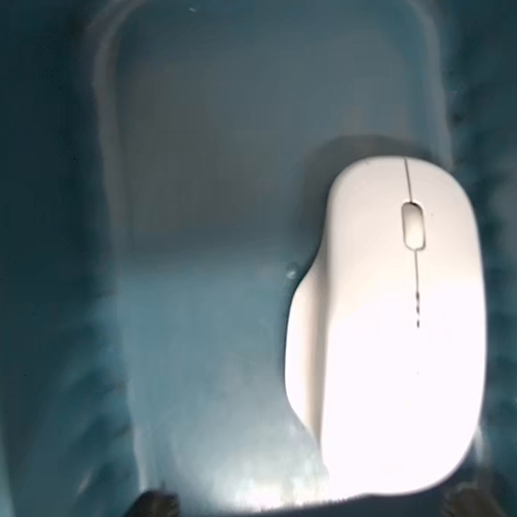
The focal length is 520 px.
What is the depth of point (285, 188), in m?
0.191
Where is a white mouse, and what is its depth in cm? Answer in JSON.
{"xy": [384, 339], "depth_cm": 16.4}
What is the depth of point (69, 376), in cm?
16.1
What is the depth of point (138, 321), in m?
0.188
